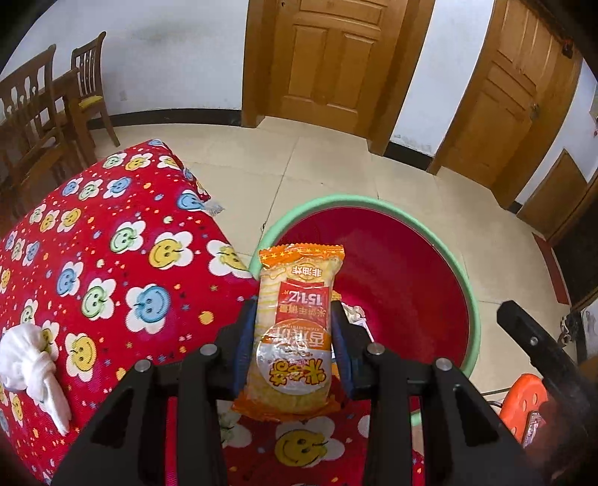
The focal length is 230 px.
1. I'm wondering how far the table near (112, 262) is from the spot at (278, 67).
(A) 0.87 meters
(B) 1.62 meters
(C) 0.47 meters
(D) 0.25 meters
(B)
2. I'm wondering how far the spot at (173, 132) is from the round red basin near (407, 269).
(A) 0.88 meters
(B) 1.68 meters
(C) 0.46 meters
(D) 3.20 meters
(B)
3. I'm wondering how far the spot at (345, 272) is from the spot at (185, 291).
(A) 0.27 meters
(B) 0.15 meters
(A)
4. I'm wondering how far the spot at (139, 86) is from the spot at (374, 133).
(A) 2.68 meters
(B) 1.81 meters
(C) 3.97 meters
(B)
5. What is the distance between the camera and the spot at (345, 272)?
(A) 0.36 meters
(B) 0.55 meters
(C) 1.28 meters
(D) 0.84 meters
(A)
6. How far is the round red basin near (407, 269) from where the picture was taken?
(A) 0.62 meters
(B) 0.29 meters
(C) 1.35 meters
(B)
